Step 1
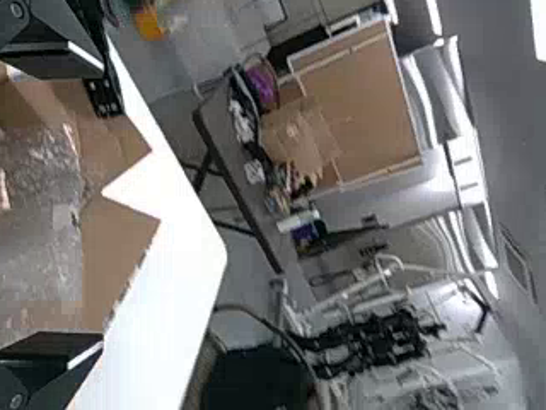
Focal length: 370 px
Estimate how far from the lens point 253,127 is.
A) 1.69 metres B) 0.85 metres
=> A) 1.69 metres
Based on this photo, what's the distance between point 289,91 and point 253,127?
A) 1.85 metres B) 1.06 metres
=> A) 1.85 metres
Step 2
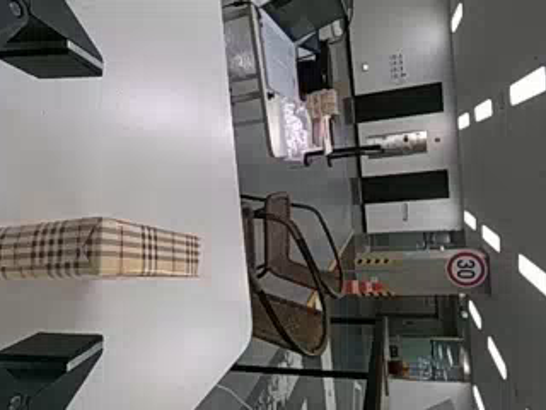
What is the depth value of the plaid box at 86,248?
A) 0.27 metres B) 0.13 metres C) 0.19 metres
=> C) 0.19 metres
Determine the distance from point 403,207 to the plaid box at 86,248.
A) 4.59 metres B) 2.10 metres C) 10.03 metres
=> C) 10.03 metres
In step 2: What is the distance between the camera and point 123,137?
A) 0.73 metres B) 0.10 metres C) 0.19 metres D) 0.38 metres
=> D) 0.38 metres
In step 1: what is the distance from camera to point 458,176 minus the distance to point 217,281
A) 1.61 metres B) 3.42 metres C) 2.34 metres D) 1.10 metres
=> B) 3.42 metres
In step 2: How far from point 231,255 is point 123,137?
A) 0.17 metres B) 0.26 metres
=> B) 0.26 metres
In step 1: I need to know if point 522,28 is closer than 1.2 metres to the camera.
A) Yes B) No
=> B) No
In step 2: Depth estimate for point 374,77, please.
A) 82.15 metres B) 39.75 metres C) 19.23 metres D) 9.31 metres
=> D) 9.31 metres
